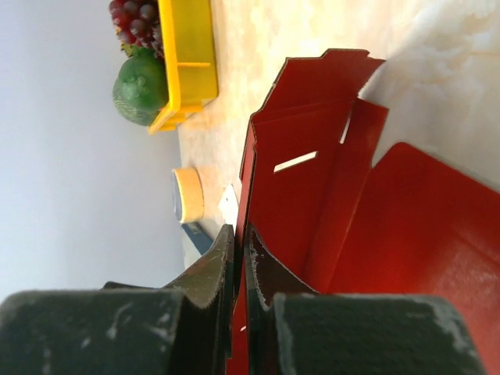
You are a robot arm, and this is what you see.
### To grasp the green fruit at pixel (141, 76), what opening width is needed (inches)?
2.1

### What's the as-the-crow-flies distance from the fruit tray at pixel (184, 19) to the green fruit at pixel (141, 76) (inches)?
3.3

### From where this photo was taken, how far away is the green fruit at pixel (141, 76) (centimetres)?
34.3

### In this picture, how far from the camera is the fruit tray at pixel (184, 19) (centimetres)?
35.2

